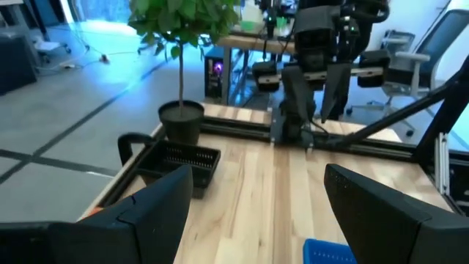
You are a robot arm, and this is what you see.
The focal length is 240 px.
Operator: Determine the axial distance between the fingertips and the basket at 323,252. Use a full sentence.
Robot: The fingertips would draw even with the basket at 323,252 after a forward move of 18.7 centimetres.
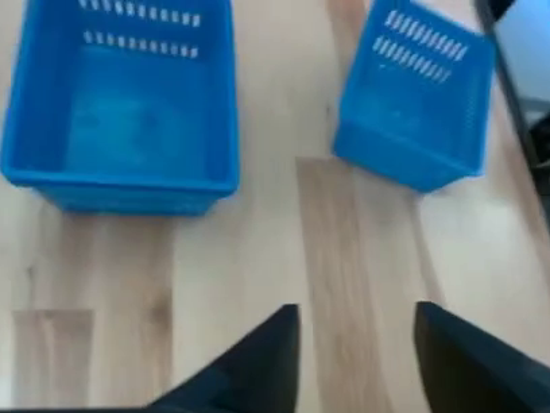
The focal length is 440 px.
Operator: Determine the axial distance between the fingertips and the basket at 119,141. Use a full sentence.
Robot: The fingertips would draw even with the basket at 119,141 after a forward move of 20.2 centimetres.
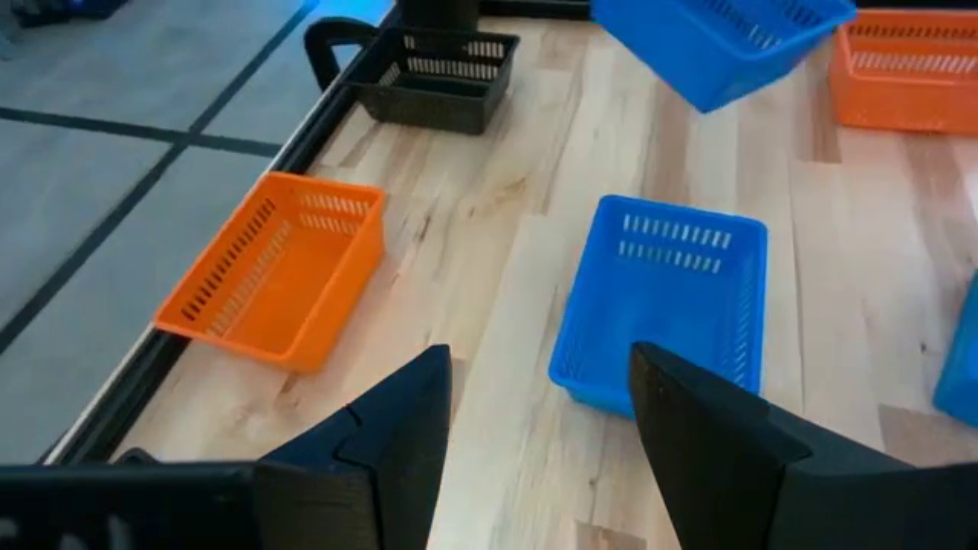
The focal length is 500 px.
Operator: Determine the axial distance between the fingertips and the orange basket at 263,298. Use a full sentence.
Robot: The fingertips would draw even with the orange basket at 263,298 after a forward move of 27.5 centimetres.
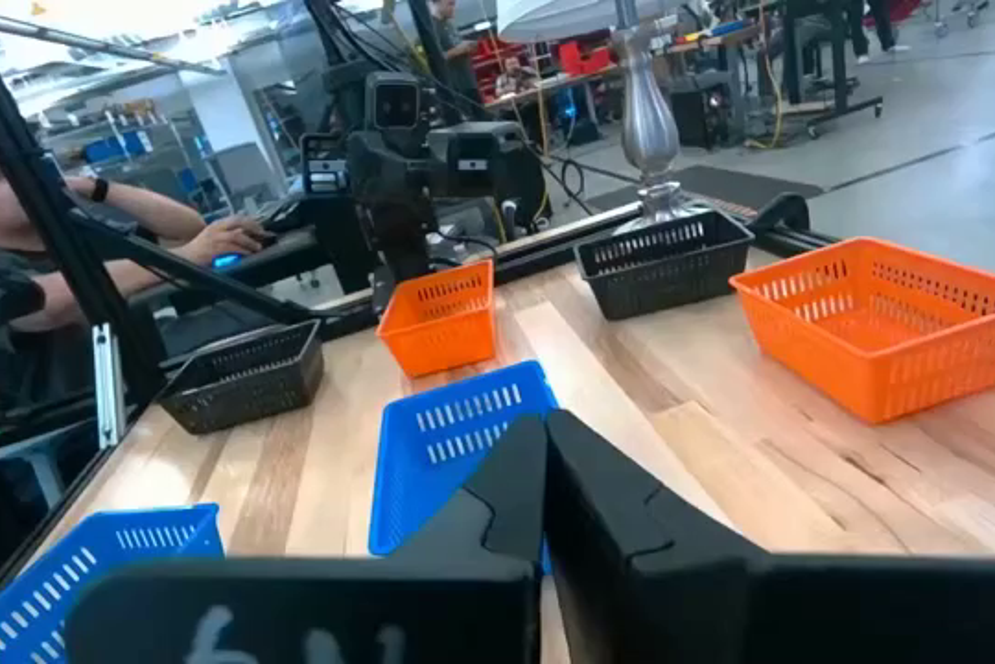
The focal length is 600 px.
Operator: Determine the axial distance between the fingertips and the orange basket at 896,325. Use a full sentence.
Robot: The fingertips would draw even with the orange basket at 896,325 after a forward move of 30.0 centimetres.
